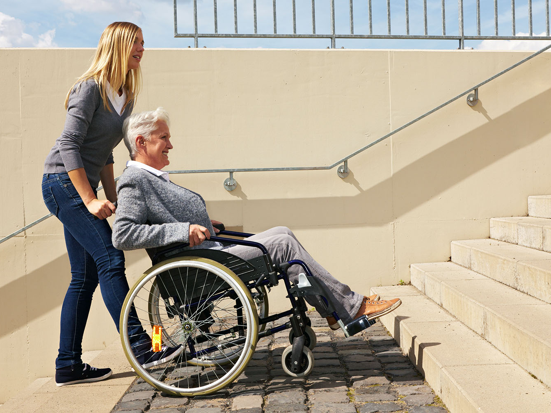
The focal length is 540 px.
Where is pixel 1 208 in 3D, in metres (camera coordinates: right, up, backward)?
(-1.94, -0.01, -3.85)

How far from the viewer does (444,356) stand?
225cm

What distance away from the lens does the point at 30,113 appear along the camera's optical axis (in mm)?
3841

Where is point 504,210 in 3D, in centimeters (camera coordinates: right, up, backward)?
(174, -3, -413)

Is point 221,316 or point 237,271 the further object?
point 221,316

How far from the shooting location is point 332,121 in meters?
4.02

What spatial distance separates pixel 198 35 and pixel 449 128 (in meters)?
2.01

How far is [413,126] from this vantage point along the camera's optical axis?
407 cm

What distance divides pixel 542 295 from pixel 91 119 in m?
2.23

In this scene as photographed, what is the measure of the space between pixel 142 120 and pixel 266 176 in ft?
6.05

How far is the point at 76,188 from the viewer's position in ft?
7.40

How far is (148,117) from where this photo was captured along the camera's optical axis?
2220 millimetres

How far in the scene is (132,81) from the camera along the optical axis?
8.11 ft

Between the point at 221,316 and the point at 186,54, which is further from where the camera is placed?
the point at 186,54

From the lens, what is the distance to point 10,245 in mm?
3873

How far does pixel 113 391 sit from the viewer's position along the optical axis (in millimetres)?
2305

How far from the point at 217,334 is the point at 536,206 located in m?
2.78

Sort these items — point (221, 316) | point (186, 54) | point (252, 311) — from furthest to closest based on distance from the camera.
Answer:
point (186, 54)
point (221, 316)
point (252, 311)

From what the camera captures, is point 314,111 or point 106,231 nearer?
point 106,231

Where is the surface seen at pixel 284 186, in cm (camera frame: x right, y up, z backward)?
(6, 15, -400)

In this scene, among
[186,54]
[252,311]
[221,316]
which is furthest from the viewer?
[186,54]

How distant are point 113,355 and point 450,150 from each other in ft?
9.12

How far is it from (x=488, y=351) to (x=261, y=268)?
3.46 feet
